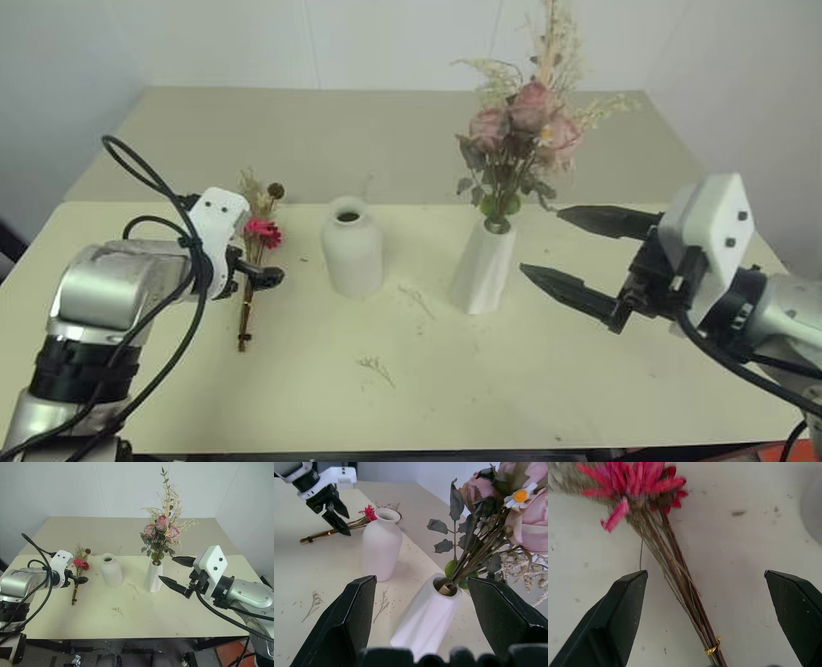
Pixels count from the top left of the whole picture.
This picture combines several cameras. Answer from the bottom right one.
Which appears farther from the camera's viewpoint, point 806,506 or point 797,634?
point 806,506

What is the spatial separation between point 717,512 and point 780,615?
0.328ft

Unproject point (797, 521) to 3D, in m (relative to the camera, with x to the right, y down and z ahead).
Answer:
(0.097, -0.037, 0.150)

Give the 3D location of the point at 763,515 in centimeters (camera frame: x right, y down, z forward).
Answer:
(6.8, -4.3, 15.4)

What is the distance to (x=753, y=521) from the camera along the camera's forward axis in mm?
153

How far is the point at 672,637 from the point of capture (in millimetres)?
128

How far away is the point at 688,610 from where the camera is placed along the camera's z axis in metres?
0.128

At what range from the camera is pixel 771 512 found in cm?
15.4

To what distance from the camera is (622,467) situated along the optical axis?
0.104m

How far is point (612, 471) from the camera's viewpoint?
0.105 meters

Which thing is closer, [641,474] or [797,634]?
[797,634]

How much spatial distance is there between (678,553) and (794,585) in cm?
8.7

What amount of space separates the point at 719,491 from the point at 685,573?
8.3 centimetres

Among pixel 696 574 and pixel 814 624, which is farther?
pixel 696 574

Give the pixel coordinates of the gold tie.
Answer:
(713, 649)

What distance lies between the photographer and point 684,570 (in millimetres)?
133

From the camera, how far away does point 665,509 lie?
146mm

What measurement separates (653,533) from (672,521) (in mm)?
28
